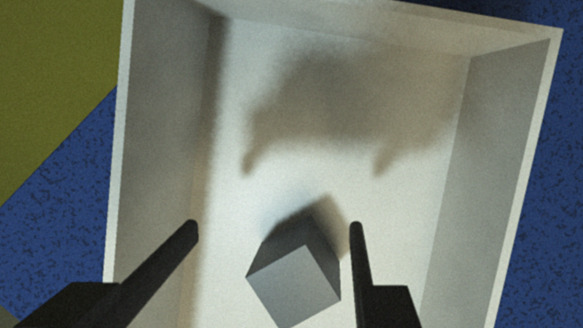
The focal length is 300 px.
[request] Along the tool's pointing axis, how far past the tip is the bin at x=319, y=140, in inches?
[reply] around 2.3 in
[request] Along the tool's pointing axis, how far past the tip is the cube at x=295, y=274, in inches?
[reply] around 0.4 in
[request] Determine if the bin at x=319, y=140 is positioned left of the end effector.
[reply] no
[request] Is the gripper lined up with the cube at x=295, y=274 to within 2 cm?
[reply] no
